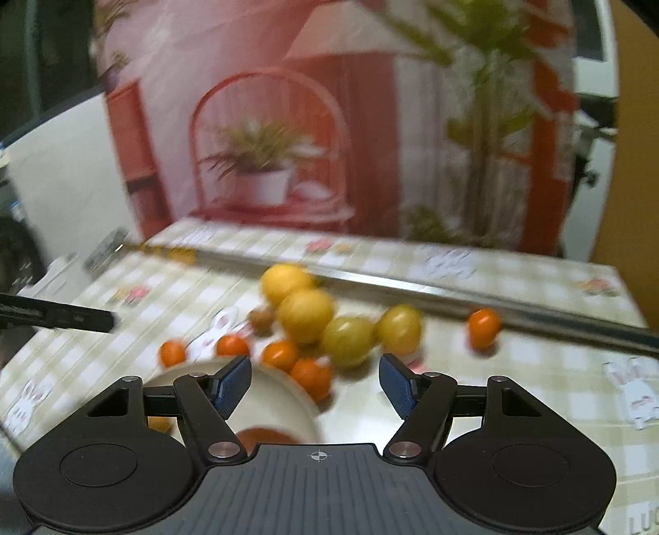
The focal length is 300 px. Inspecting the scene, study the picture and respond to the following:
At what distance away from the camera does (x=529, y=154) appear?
511mm

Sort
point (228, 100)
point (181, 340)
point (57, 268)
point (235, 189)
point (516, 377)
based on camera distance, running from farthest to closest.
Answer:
point (57, 268), point (235, 189), point (228, 100), point (181, 340), point (516, 377)

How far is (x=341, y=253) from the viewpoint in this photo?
510mm

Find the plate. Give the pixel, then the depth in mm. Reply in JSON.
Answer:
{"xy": [284, 395], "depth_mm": 267}

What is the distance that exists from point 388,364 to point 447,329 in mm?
257

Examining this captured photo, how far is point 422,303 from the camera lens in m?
0.357

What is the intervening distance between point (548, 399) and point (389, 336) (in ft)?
0.613

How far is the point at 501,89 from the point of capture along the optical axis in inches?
17.98

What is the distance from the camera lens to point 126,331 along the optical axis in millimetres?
397

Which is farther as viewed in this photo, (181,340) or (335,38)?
(335,38)

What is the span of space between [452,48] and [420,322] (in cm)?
57.2

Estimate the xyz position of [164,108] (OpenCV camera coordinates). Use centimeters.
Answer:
(-43.8, -51.6, 70.1)

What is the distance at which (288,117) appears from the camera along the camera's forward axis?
25.48 inches

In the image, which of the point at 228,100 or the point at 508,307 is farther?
the point at 228,100

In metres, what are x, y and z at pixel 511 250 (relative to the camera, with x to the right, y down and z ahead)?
(0.483, -0.091, 0.648)

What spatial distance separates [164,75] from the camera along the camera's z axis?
63.6 centimetres

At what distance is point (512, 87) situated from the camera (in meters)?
0.445

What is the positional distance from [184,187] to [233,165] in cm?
20.2
